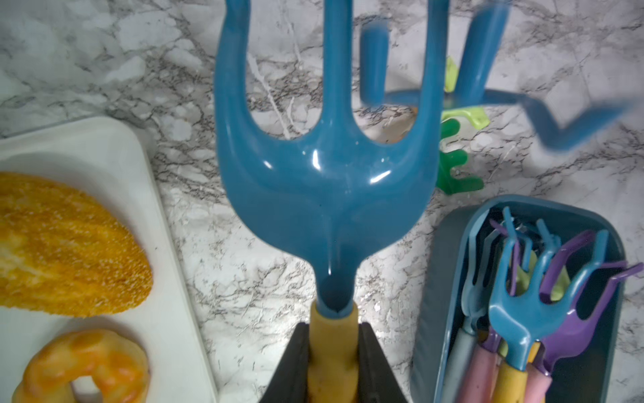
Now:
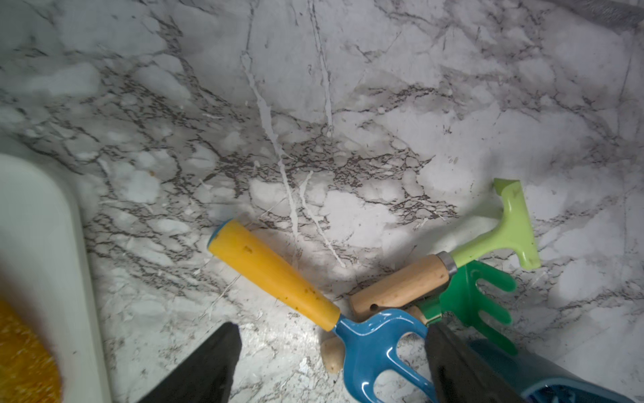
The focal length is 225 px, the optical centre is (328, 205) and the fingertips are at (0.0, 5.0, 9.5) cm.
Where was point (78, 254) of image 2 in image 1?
[149, 175]
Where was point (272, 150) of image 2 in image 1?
[262, 88]
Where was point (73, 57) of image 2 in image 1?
[128, 55]
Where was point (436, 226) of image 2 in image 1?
[401, 122]
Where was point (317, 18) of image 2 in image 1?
out of view
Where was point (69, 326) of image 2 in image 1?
[151, 226]
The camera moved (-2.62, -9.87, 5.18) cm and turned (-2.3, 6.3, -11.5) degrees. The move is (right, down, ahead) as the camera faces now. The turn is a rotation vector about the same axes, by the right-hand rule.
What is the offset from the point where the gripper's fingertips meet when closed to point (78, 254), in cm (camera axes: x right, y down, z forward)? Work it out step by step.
Same point in image 1: (149, 175)
Lens distortion: small
Corrected for the turn = (149, 175) rotated by (2.3, -6.3, 11.5) degrees = (115, 120)
Disparity in y = 120 - 254 = -134 px
Pixels from centre = 120 - 205 = -85 px
Depth = (focal length * move down - pixels from centre * move ahead) / disparity = (225 * (-9.87) - (-85) * 5.18) / (-134) = (-2220.75 - (-440.3)) / (-134) = -1780.45 / (-134) = 13.3 cm
Right of the camera ≈ -14.8 cm
Down from the camera ≈ 2.7 cm
Offset = (right, down, depth) - fingertips = (-14.8, 2.7, 13.3) - (0.0, 5.0, 9.5) = (-14.8, -2.3, 3.8) cm
Would the fingertips close on that exact spot? no
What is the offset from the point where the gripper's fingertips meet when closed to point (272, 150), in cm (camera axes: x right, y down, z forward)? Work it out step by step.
Same point in image 1: (262, 88)
Lens distortion: small
Corrected for the turn = (262, 88) rotated by (2.3, -6.3, 11.5) degrees = (260, 58)
Disparity in y = 58 - 150 = -92 px
Pixels from centre = 58 - 205 = -147 px
Depth = (focal length * move down - pixels from centre * move ahead) / disparity = (225 * (-9.87) - (-147) * 5.18) / (-92) = (-2220.75 - (-761.46)) / (-92) = -1459.29 / (-92) = 15.9 cm
Right of the camera ≈ -3.9 cm
Down from the camera ≈ -3.6 cm
Offset = (right, down, depth) - fingertips = (-3.9, -3.6, 15.9) - (0.0, 5.0, 9.5) = (-3.9, -8.6, 6.4) cm
Would the fingertips close on that exact spot? no
